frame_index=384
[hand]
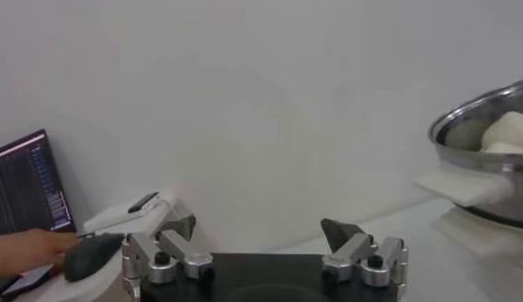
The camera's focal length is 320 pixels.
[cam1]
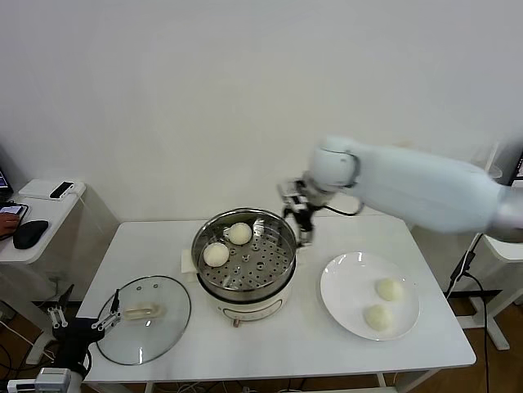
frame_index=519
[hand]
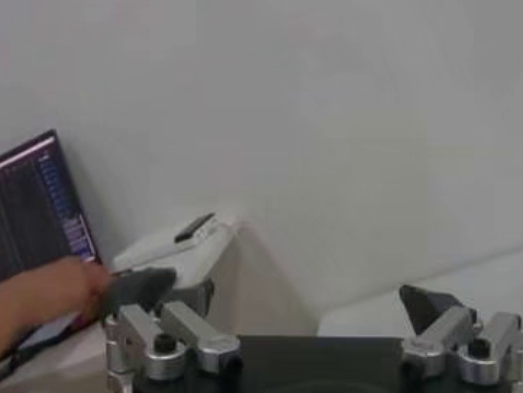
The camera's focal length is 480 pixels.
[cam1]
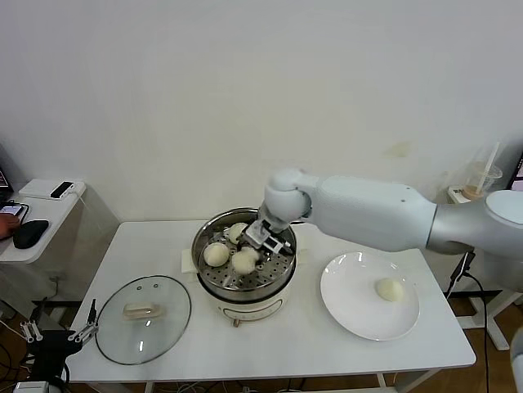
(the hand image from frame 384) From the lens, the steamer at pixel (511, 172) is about 29.5 cm away.
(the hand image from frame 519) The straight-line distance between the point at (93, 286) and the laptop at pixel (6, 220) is 39.8 cm.
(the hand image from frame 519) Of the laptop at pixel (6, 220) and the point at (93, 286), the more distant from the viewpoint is the laptop at pixel (6, 220).
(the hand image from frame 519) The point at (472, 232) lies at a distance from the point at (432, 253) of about 6.8 cm.
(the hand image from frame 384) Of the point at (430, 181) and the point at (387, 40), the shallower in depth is the point at (430, 181).
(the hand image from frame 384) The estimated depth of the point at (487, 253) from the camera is 32.7 cm.
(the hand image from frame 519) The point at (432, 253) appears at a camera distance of 72.5 cm.
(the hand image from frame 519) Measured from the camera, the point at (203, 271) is 62.8 cm away.
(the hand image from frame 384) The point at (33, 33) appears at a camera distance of 68.1 cm.
